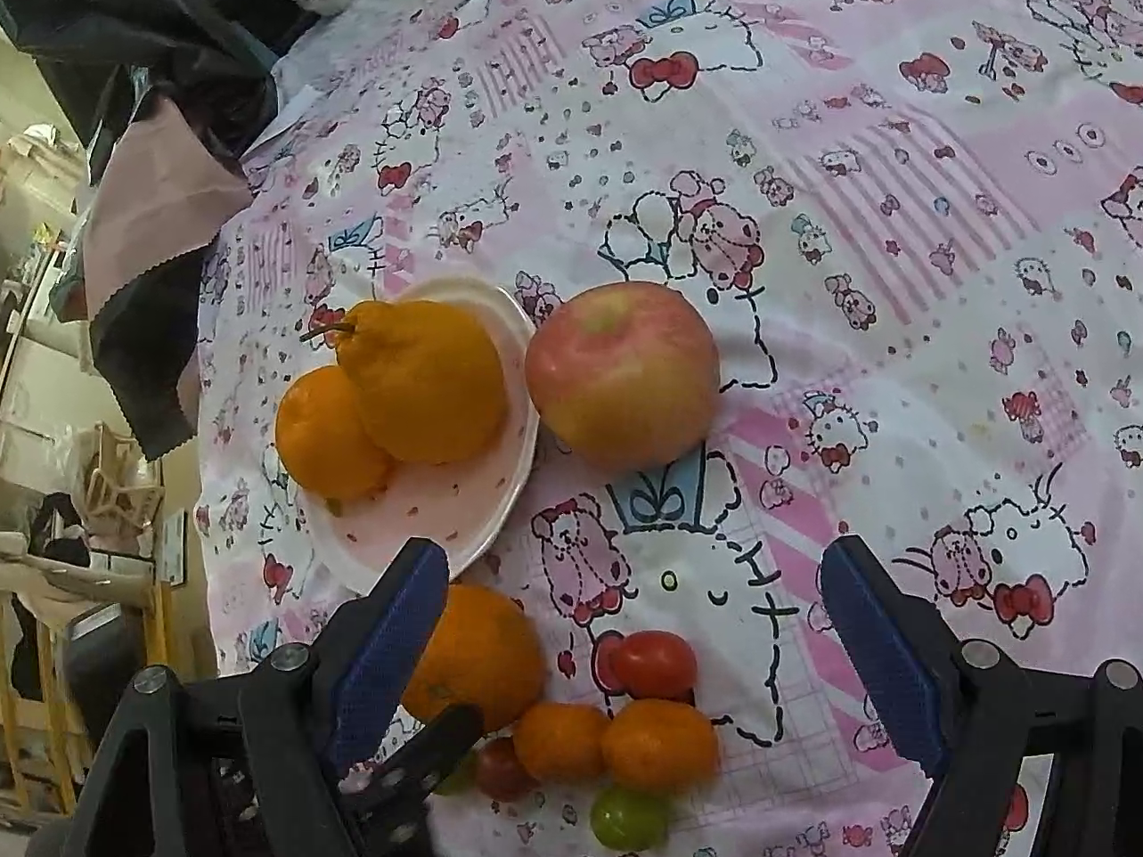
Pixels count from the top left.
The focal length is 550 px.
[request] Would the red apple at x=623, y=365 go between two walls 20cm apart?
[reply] yes
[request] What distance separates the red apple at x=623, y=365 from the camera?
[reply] Estimated at 20.5cm.
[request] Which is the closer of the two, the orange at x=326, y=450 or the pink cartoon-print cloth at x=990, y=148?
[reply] The nearer one is the pink cartoon-print cloth.
